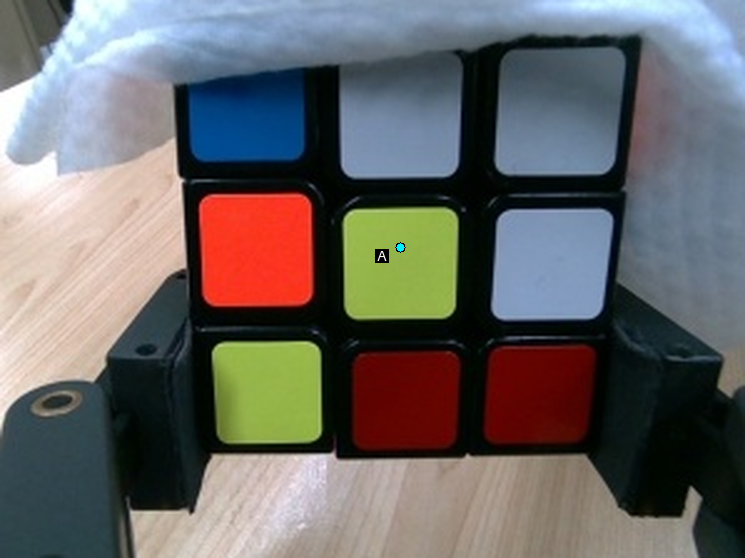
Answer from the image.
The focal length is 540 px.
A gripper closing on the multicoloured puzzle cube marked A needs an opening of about sixty-two millimetres.
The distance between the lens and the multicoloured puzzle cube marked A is seventy-seven millimetres.
